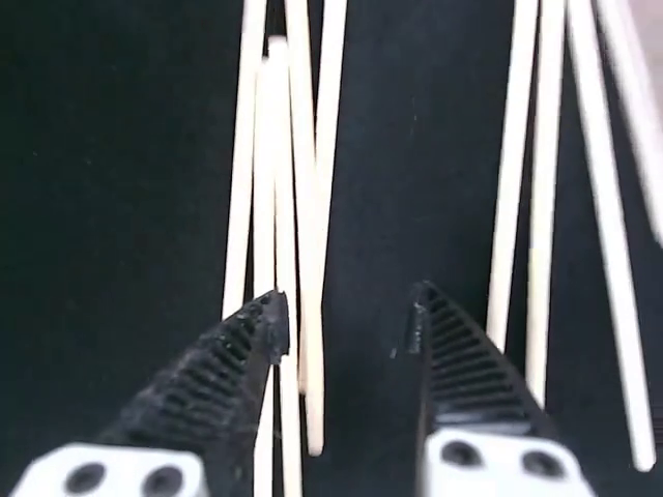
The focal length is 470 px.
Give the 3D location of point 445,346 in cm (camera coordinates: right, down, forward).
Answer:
(2.7, 2.3, 10.4)

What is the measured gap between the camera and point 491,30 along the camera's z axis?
134mm

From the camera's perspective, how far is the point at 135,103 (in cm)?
12.9

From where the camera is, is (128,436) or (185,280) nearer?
(128,436)

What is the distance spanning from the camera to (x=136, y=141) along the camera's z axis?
5.14 inches

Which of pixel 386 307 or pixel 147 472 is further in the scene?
pixel 386 307

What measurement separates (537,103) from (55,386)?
166mm

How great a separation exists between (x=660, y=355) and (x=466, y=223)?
0.085 meters

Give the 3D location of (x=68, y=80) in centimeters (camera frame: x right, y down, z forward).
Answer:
(-6.8, -4.3, 12.6)

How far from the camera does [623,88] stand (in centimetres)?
14.0

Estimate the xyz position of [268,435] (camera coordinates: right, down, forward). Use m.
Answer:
(-0.018, 0.062, 0.152)

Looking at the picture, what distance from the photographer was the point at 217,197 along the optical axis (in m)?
0.136

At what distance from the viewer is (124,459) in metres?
0.073

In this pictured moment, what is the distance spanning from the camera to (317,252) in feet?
0.460

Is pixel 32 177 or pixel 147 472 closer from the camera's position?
pixel 147 472

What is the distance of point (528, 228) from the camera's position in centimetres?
14.7

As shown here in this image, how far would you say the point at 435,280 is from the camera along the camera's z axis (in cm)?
14.7

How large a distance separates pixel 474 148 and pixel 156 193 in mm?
93

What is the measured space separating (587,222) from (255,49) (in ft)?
0.370

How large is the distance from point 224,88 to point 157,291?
6.2cm

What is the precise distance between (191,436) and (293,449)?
7.7cm
